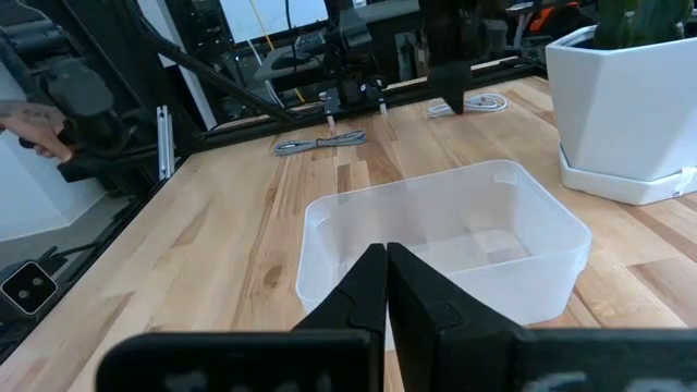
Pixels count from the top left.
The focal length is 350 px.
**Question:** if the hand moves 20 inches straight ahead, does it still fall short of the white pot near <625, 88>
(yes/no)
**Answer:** No.

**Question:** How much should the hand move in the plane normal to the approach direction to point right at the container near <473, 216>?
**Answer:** Right: 4.1 inches, then down: 3.3 inches.

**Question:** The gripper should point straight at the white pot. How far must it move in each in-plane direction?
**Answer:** Right: 8.1 inches, then up: 1.5 inches.

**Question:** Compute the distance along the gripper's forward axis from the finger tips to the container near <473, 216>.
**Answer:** 8.8 inches.

